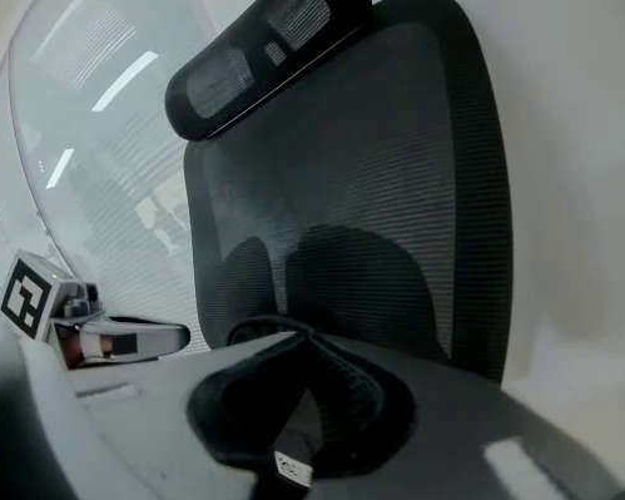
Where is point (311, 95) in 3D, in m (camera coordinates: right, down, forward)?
(-0.001, -0.180, 0.182)

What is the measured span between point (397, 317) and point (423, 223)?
8.3 cm

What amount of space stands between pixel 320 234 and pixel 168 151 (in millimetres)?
467

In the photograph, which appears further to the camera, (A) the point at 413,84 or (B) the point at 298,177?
(B) the point at 298,177

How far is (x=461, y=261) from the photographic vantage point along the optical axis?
0.125 metres

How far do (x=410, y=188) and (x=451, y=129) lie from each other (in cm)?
6.2

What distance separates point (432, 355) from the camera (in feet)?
0.450

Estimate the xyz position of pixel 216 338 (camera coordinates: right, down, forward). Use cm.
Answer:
(-17.5, 16.5, 30.9)

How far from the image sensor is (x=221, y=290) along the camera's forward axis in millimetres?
299

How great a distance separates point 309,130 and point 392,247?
0.498ft

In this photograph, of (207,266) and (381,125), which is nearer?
(381,125)

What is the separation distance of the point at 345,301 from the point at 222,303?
223 mm

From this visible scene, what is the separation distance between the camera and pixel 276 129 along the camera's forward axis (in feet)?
0.702

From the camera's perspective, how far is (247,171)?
0.812 feet

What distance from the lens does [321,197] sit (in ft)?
0.618

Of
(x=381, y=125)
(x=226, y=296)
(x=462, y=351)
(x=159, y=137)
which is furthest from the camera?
(x=159, y=137)

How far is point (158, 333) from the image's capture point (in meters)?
0.133

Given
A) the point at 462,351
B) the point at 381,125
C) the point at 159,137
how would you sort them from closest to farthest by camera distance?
the point at 462,351 → the point at 381,125 → the point at 159,137

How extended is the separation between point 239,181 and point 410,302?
10.34 inches

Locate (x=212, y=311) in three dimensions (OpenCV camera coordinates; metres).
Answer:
(-0.182, 0.114, 0.315)

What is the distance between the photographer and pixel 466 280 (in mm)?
123

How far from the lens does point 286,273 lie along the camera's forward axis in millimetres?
221

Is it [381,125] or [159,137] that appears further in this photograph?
[159,137]
